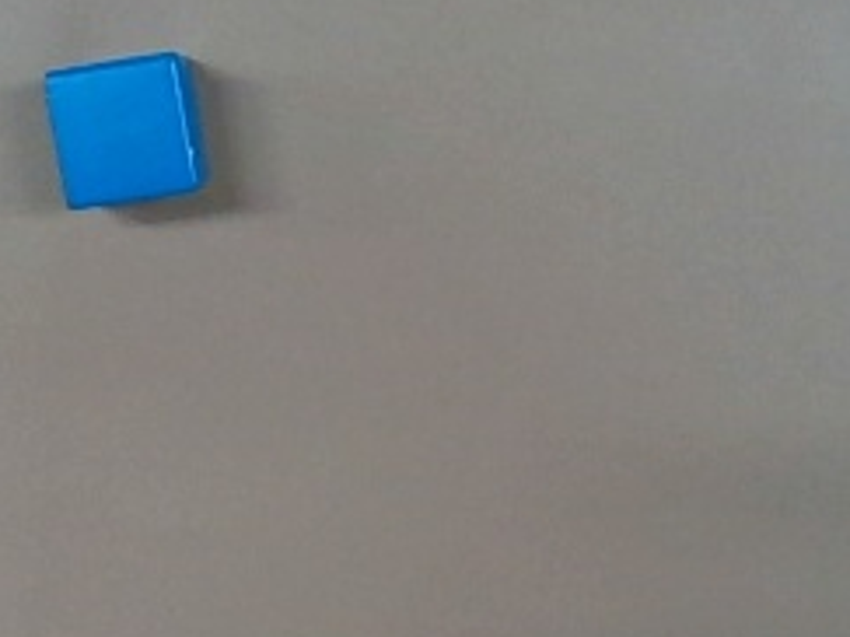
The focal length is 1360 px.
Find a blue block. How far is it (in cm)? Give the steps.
Location: (124, 117)
Edges: (115, 60), (139, 201)
Span in pixels = sqrt((139 - 115)^2 + (201 - 60)^2) = 143 px
Physical span ≈ 5.0 cm
Depth = focal length * physical span / span in pixels = 1360 * 5.0 / 143 = 47.6 cm
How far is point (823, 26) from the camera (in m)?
0.52
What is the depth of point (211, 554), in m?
0.59
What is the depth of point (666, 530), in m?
0.58
